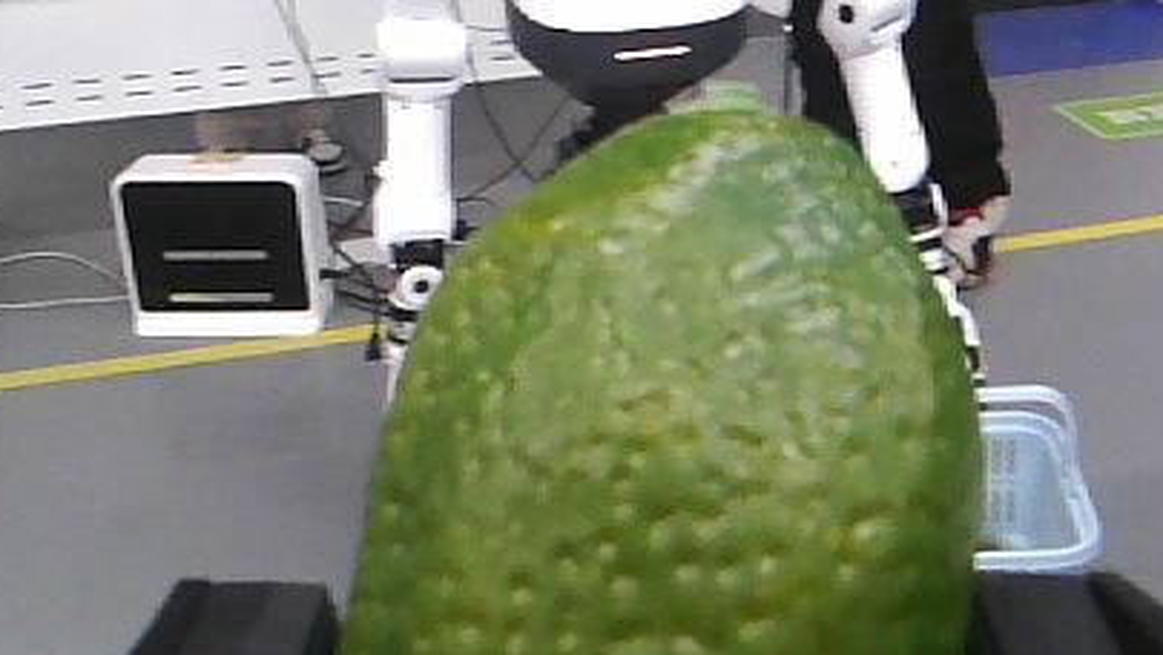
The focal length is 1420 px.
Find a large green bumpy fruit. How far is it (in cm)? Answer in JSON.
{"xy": [656, 619], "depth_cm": 10.0}
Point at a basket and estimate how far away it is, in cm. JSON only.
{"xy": [1038, 504], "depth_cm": 183.7}
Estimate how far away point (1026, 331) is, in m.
2.766
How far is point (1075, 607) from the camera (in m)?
0.108
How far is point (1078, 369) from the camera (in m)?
2.612
